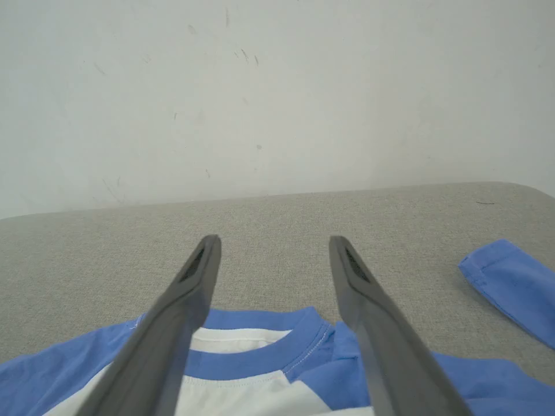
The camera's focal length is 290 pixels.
At what distance from the camera does point (525, 255) appear? Round it.
Answer: 11in
Which is more close to camera, point (171, 28) or point (441, 303)?
Answer: point (441, 303)
What is the depth value of point (26, 385)? Round it.
Answer: 9in
farther from camera: point (548, 270) or point (152, 216)?
Answer: point (152, 216)
Tell me the distance from the viewpoint to point (303, 195). Round it.
Answer: 18in
